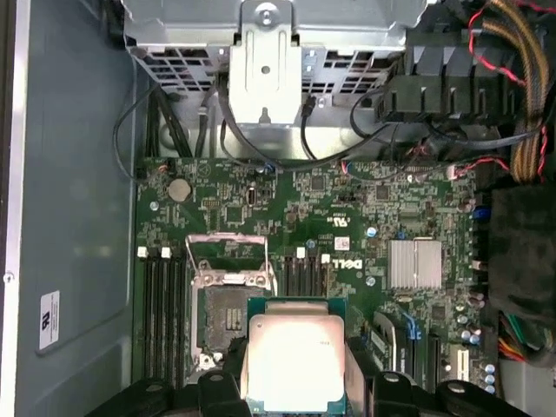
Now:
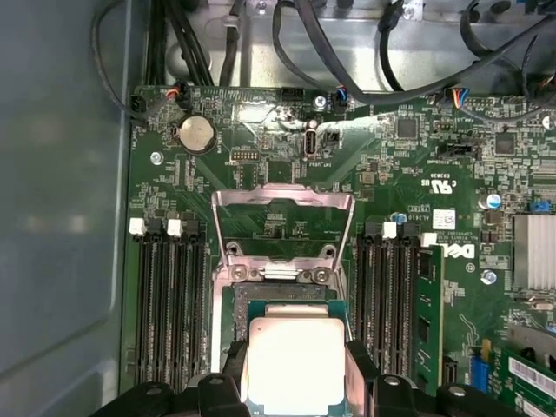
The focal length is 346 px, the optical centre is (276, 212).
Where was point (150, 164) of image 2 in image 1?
[150, 210]
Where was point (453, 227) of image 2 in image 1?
[348, 248]
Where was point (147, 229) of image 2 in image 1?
[148, 253]
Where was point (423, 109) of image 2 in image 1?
[328, 171]
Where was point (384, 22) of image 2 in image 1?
[303, 112]
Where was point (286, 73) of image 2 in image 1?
[240, 145]
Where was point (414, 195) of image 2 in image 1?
[322, 228]
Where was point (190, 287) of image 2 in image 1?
[177, 290]
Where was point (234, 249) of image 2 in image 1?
[205, 264]
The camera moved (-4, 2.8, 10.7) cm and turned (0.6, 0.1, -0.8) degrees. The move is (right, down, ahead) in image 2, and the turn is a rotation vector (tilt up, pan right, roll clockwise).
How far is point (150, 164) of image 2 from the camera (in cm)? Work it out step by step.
Match in image 1: (150, 210)
Lens distortion: small
Without the rotation = (150, 210) rotated by (-0.6, -0.1, 0.8) degrees = (149, 212)
Disparity in y = 212 - 164 = 48 px
Pixels from centre = 212 - 212 = 0 px
Depth = (focal length * move down - pixels from centre * move ahead) / disparity = (346 * 2.8 - 0 * 10.7) / 48 = (968.8 - 0) / 48 = 968.8 / 48 = 20.2 cm
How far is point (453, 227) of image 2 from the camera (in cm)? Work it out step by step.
Match in image 1: (348, 248)
Lens distortion: small
Without the rotation = (348, 248) rotated by (-0.6, -0.1, 0.8) degrees = (347, 253)
Disparity in x = 347 - 453 = -106 px
Pixels from centre = 347 - 276 = 71 px
Depth = (focal length * move right - pixels from centre * move ahead) / disparity = (346 * (-4) - 71 * 10.7) / (-106) = (-1384 - 759.7) / (-106) = -2143.7 / (-106) = 20.2 cm
